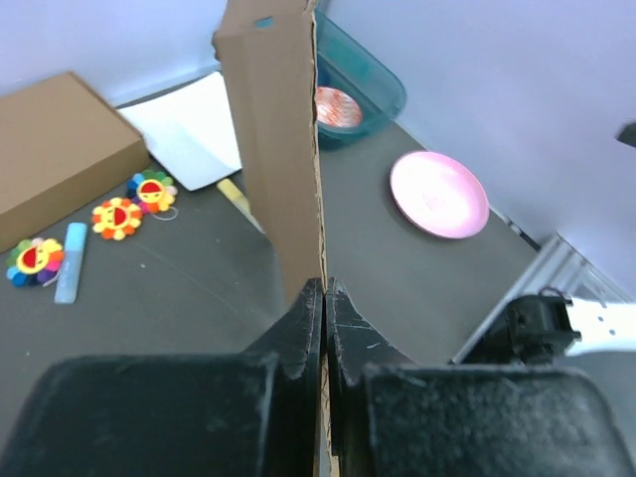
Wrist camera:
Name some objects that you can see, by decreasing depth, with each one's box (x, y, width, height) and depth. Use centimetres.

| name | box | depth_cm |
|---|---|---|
| teal plastic bin | [316, 11, 90, 138] | 86.0 |
| pink round object | [315, 86, 48, 42] | 77.9 |
| pink plate | [390, 151, 100, 87] | 76.3 |
| colorful flower toy | [126, 170, 51, 44] | 60.4 |
| colorful flower toy | [92, 198, 50, 42] | 56.8 |
| brown cardboard box | [0, 73, 149, 178] | 55.6 |
| light blue tube | [55, 223, 32, 81] | 51.2 |
| colorful flower toy | [7, 238, 58, 49] | 51.1 |

